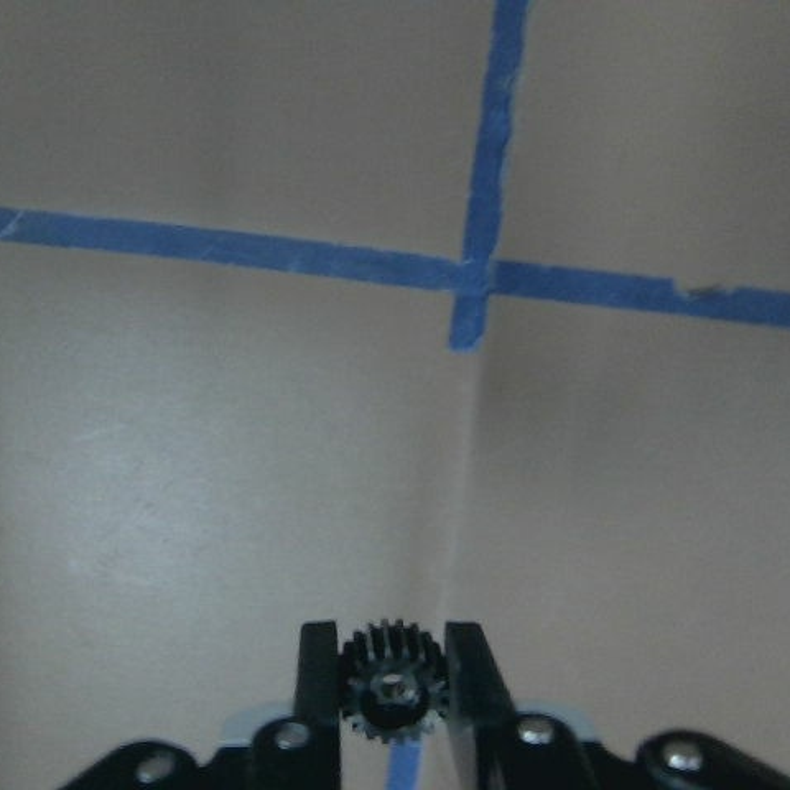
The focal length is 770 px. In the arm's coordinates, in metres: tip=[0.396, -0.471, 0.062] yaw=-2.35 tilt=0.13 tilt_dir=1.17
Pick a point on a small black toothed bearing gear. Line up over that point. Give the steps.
Small black toothed bearing gear: pixel (394, 673)
Where the gripper would land: (390, 670)
Error right in the image ~ 0.001 m
Error up in the image ~ 0.007 m
Image right, in the arm's axes = (cos(yaw), sin(yaw)) = (cos(-2.35), sin(-2.35)) = (-0.703, -0.711)
Image up, in the arm's axes = (-sin(yaw), cos(yaw)) = (0.711, -0.703)
Move = error right * image right + error up * image up = 0.001 * (-0.703, -0.711) + 0.007 * (0.711, -0.703) = (0.004, -0.006) m
Goal = tip + move = (0.396, -0.471) + (0.004, -0.006) = (0.400, -0.477) m
Distance to move = sqrt(0.004**2 + (-0.006)**2) = 0.007 m
Already lined up (within 0.02 m)? 0.007 < 0.02, so yes
